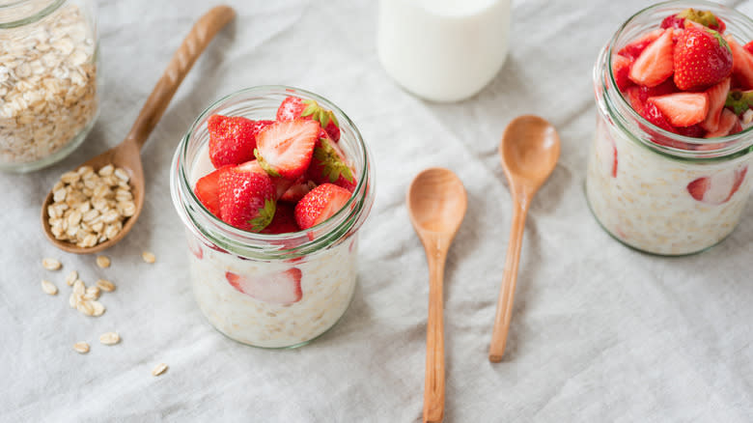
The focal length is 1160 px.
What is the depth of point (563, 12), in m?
0.71
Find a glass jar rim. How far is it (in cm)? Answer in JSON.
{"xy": [273, 241], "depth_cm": 49.4}
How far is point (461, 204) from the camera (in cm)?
62.3
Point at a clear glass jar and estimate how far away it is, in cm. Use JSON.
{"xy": [263, 260], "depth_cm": 50.7}
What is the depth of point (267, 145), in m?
0.51
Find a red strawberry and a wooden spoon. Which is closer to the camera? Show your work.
Red strawberry: pixel (269, 286), depth ≈ 52.9 cm
Wooden spoon: pixel (148, 124), depth ≈ 63.9 cm
Comparison: 52.9 < 63.9
Closer to the camera: red strawberry
